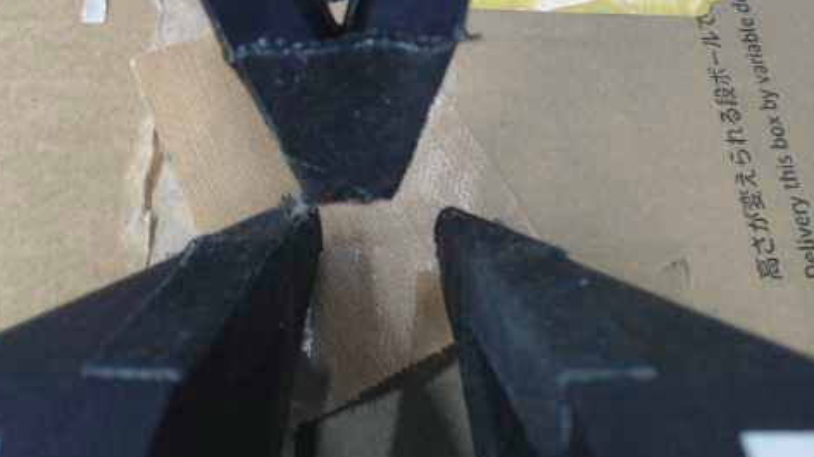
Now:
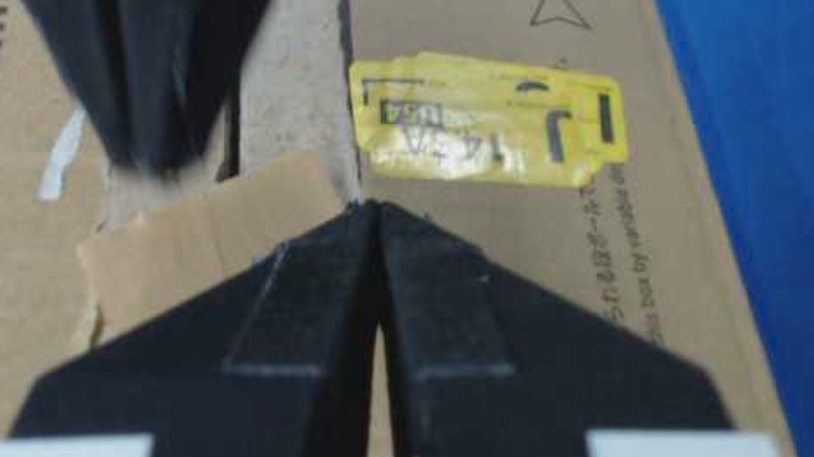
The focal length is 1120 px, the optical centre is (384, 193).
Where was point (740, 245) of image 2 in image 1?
out of view
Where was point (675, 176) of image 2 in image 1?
[806, 6]
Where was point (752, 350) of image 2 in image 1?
out of view
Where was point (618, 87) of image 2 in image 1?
out of view
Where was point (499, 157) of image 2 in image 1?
out of view
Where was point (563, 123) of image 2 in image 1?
out of view
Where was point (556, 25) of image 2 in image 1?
out of view
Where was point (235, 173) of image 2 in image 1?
out of view
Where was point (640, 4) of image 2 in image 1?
out of view
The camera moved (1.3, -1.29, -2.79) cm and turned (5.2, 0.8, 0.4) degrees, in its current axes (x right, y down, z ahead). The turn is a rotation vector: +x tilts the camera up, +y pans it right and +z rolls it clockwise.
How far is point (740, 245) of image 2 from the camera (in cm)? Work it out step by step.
In image 1: out of view, so can't triangulate
Depth by eye: about 36.3 cm
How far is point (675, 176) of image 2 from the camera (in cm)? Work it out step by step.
In image 1: (806, 6)
Lens distortion: small
Corrected for the turn = (806, 6) rotated by (-5.2, -0.8, -0.4) degrees = (783, 107)
Parallax in x = 783 - 675 = 108 px
Pixels from centre = 783 - 384 = 399 px
Depth = (focal length * move right - pixels from centre * move ahead) / parallax = (1120 * 1.3 - 399 * (-2.79)) / 108 = (1456 - (-1113.21)) / 108 = 2569.21 / 108 = 23.8 cm
